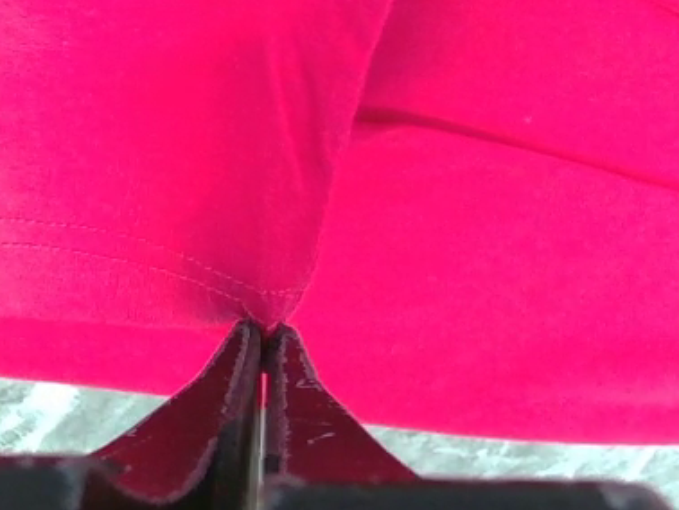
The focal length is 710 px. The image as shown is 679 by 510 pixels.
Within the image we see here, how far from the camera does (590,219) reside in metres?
0.230

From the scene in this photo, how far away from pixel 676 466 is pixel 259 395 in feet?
0.967

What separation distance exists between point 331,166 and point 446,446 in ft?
0.495

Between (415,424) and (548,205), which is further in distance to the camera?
(415,424)

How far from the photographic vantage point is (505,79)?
0.636 ft

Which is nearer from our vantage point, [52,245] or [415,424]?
[52,245]

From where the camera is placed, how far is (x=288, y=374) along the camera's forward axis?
110 mm

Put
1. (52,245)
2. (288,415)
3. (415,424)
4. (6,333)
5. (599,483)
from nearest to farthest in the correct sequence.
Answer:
(599,483)
(288,415)
(52,245)
(6,333)
(415,424)

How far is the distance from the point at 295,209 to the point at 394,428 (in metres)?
0.110

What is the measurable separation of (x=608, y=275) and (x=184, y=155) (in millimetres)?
156

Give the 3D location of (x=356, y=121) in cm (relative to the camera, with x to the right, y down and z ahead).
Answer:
(0.4, -3.5, 18.5)

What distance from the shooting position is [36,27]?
143 millimetres

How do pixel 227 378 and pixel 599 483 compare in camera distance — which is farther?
pixel 227 378

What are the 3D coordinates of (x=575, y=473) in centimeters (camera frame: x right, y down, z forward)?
(10.4, 9.7, 31.7)

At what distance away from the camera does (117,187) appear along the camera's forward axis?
16.1 cm

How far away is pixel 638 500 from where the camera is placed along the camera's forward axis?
0.034 m

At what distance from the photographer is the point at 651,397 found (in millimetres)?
280

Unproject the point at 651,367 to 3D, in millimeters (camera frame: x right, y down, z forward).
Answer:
(118, 43, 273)

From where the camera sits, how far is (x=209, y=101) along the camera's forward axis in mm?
161

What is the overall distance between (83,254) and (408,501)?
5.62 inches

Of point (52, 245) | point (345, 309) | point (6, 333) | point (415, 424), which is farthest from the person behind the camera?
point (415, 424)

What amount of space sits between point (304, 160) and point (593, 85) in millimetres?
89

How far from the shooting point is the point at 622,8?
0.629 ft
